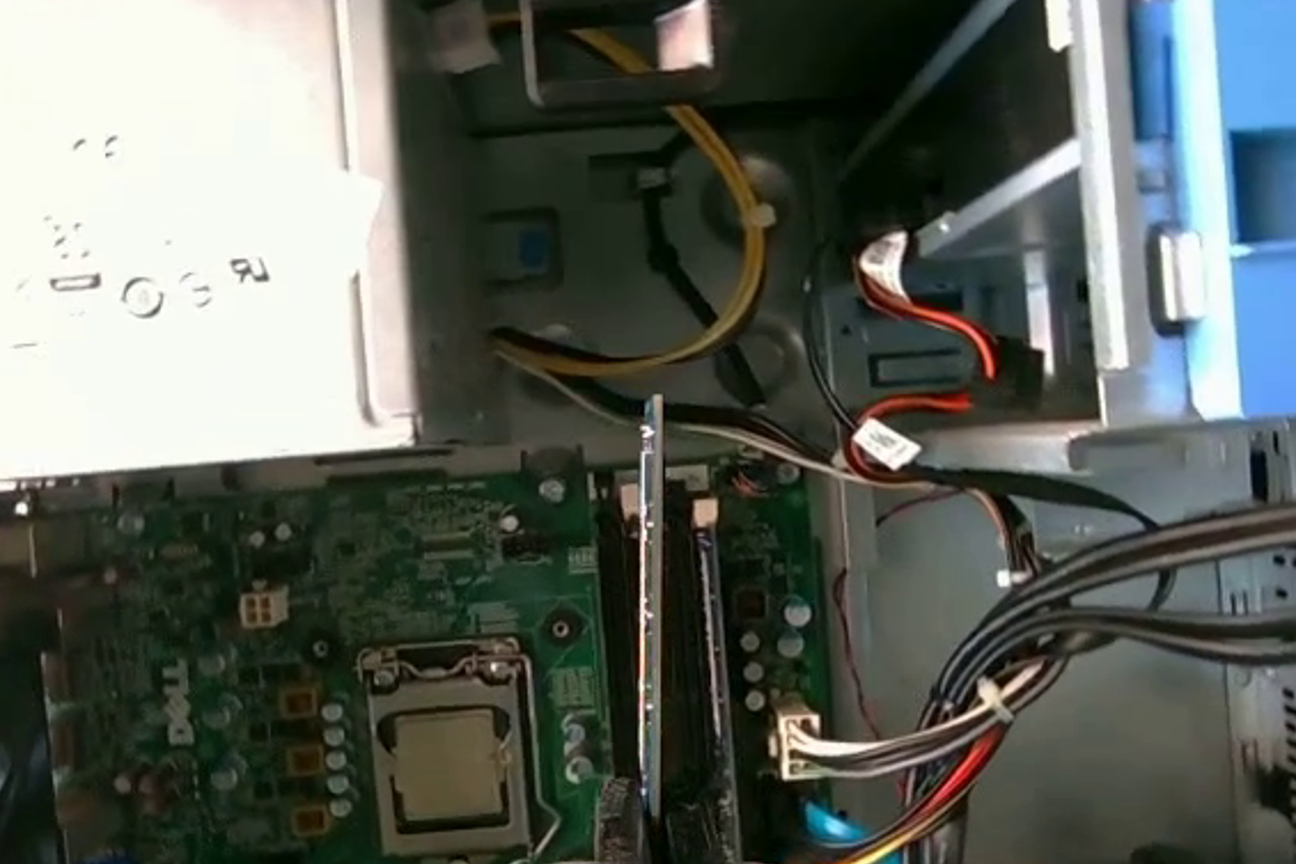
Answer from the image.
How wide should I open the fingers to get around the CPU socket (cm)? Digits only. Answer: 4.9
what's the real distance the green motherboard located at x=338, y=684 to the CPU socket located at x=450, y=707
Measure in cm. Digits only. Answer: 3.7
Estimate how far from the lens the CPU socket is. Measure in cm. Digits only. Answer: 28.1
